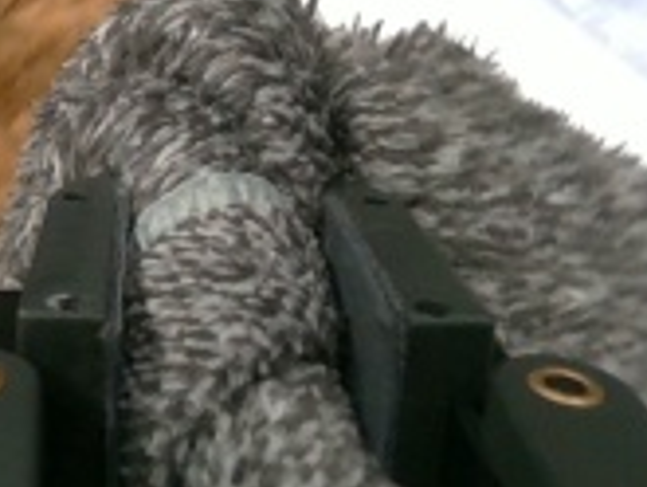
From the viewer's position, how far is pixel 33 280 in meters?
0.074

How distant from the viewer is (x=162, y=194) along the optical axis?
0.308 feet

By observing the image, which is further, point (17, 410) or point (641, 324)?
point (641, 324)

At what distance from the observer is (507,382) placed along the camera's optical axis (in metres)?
0.072

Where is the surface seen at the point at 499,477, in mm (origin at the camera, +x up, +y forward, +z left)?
(-17, 69, -12)

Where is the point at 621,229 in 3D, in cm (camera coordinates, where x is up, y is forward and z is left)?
(0.2, 10.1, -3.1)

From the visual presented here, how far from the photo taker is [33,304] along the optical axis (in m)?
0.070

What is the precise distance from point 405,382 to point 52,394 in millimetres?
30

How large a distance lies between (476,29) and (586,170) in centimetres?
21.9

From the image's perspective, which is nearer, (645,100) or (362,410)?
(362,410)

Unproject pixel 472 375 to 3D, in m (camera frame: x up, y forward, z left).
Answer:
(-0.011, 0.077, -0.012)

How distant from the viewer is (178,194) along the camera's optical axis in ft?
0.305

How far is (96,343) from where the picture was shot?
0.228ft

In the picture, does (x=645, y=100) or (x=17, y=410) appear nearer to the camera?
(x=17, y=410)

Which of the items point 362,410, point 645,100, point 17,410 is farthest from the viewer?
point 645,100

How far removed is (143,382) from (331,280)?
24mm

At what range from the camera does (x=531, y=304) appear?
0.335 ft

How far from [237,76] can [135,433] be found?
0.043m

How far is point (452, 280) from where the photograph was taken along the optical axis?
0.083 meters

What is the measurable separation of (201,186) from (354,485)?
0.116 ft

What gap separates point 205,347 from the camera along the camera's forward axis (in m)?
0.081

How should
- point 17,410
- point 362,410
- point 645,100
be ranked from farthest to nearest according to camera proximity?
point 645,100 > point 362,410 > point 17,410

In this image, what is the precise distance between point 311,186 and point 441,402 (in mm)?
33
